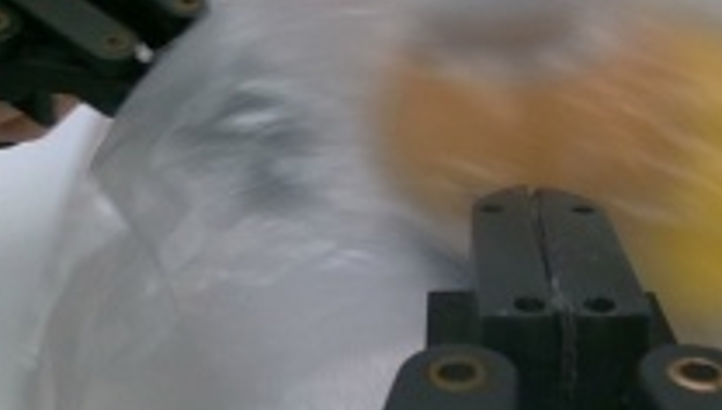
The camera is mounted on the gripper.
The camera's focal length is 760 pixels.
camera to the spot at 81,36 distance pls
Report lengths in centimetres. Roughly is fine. Close to 16 cm.
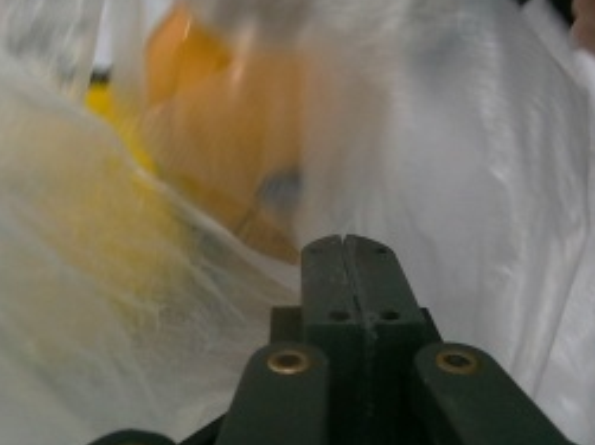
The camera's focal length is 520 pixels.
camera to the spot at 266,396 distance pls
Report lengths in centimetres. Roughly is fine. Close to 6 cm.
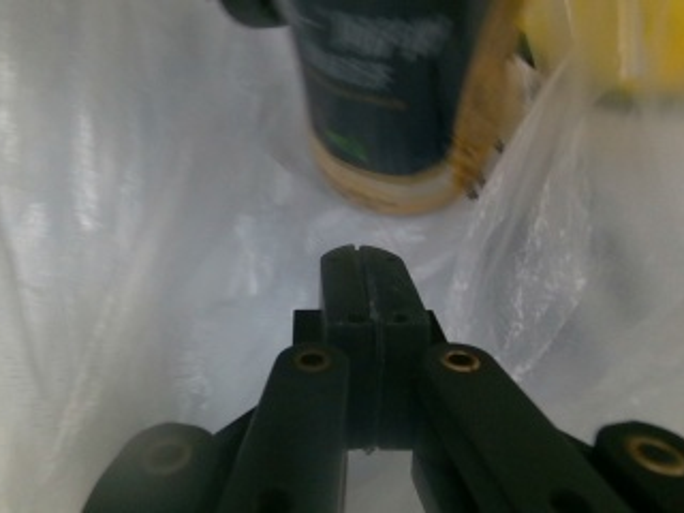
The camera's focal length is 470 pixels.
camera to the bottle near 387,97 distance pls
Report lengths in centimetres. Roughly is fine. Close to 9 cm.
